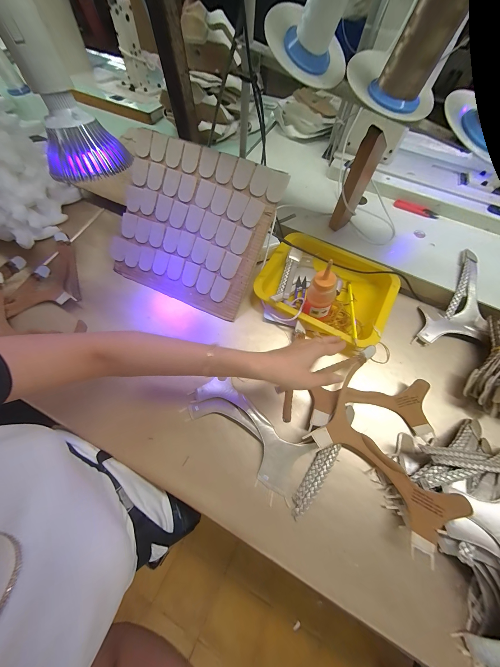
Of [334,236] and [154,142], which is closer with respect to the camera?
[154,142]

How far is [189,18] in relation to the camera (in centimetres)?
45.8

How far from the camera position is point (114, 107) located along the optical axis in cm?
66.5

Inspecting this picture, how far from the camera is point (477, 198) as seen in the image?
50.4 cm

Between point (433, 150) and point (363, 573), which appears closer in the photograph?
point (363, 573)

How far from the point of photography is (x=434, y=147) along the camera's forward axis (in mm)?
584

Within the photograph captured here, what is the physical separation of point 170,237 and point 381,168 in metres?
0.551

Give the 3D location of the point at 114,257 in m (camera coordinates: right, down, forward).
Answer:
(-0.301, -0.168, 0.484)

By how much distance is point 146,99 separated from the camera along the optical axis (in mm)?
685

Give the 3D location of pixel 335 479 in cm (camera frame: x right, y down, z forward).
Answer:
(13.6, 23.2, 34.5)

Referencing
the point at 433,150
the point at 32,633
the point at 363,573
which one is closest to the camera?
the point at 32,633

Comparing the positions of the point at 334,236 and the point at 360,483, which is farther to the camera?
the point at 334,236

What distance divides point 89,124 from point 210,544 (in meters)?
1.193

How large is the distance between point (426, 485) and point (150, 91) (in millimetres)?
1184

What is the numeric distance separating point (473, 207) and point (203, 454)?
768mm

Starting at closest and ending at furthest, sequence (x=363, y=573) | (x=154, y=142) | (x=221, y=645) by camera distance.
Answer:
(x=363, y=573) < (x=154, y=142) < (x=221, y=645)

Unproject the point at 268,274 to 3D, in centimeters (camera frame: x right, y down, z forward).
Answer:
(3.8, -12.3, 45.2)

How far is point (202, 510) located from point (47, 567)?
19.7cm

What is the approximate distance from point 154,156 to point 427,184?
2.065ft

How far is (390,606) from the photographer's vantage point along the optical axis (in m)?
0.282

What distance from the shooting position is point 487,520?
0.895 feet

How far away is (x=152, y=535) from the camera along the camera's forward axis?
0.337 meters

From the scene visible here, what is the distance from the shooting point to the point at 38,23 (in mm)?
192
